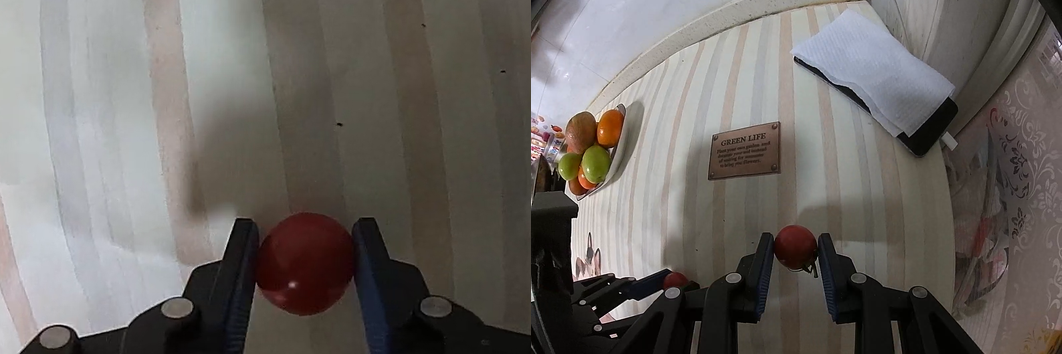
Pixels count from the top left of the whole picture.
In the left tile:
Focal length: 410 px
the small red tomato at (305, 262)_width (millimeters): 29
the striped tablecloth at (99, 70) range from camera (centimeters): 12.6
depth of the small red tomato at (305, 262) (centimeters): 10.8
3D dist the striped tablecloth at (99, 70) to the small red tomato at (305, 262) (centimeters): 9.1
